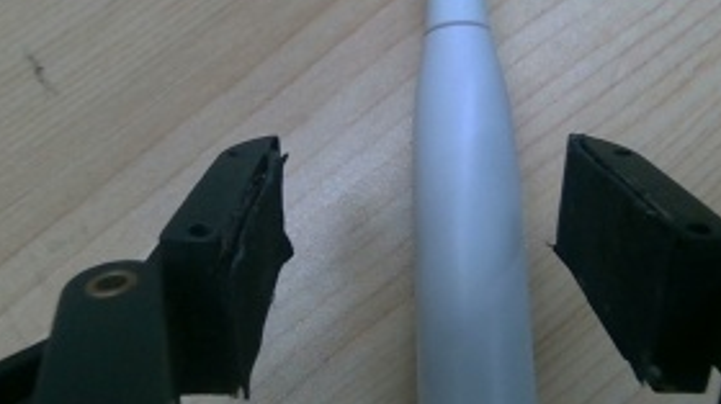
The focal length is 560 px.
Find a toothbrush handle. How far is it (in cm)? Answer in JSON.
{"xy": [472, 225], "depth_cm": 11.9}
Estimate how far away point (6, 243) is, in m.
0.15
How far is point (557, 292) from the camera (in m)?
0.13
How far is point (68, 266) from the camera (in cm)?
15.2
